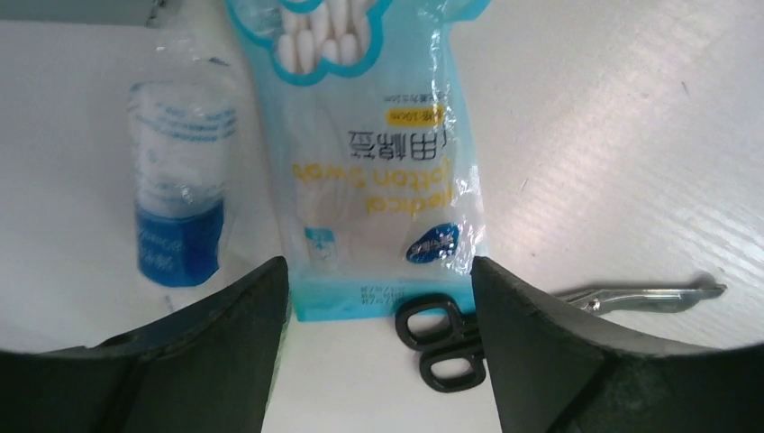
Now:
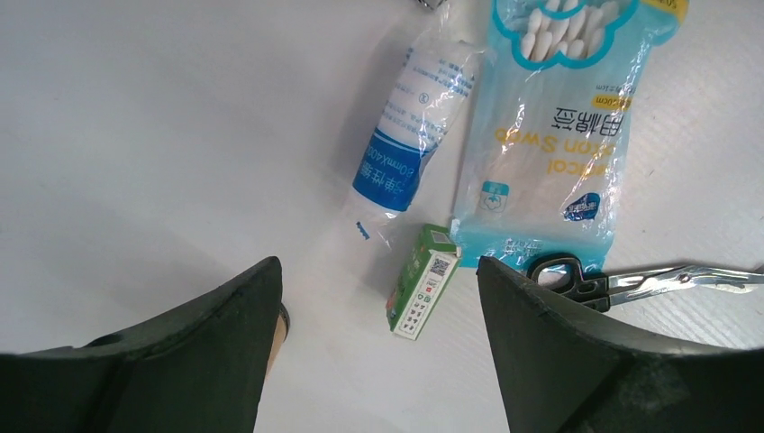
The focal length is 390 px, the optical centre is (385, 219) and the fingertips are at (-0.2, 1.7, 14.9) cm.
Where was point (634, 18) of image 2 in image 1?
out of view
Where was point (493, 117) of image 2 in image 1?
[285, 149]
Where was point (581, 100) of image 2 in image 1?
[373, 118]
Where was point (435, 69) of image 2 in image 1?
[154, 116]
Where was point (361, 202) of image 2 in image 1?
[151, 286]
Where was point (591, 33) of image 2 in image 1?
[359, 23]
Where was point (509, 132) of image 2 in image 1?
[305, 167]
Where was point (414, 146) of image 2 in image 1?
[166, 216]
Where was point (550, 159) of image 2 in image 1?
[365, 196]
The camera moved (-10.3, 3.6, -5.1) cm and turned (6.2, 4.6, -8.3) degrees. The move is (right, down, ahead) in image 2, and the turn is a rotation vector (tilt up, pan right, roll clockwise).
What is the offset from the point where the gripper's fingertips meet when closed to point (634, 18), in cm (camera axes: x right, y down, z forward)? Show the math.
Same point in image 1: out of view, so can't triangulate
Depth by eye ≈ 16.8 cm
Right of the camera ≈ 10.9 cm
Down from the camera ≈ -8.8 cm
Offset = (right, down, depth) − fingertips = (10.9, -8.8, 16.8) − (-0.2, 1.7, 14.9) = (11.1, -10.5, 1.9) cm
If I closed now, would that point be between the fingertips? no
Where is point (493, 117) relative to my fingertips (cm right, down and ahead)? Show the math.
Same point in image 1: (285, 149)
Lens distortion: small
Without the rotation = (285, 149) rotated by (-6.2, -4.6, 8.3) degrees = (261, 175)
Parallax in x = 261 − 493 = -232 px
Pixels from centre = 261 − 385 = -124 px
Depth = (focal length × move right − pixels from centre × move ahead) ÷ parallax = (390 × (-10.3) − (-124) × (-5.1)) ÷ (-232) = (-4017 − 632.4) ÷ (-232) = -4649.4 ÷ (-232) = 20.0 cm
Right of the camera = (x − centre x) × depth ÷ focal length = (493 − 385) × 20.0 ÷ 390 = 5.5 cm
Down from the camera = (y − centre y) × depth ÷ focal length = (117 − 219) × 20.0 ÷ 390 = -5.2 cm
Offset = (right, down, depth) − fingertips = (5.5, -5.2, 20.0) − (-0.2, 1.7, 14.9) = (5.7, -6.9, 5.1) cm
If I closed now, would that point be between the fingertips? no
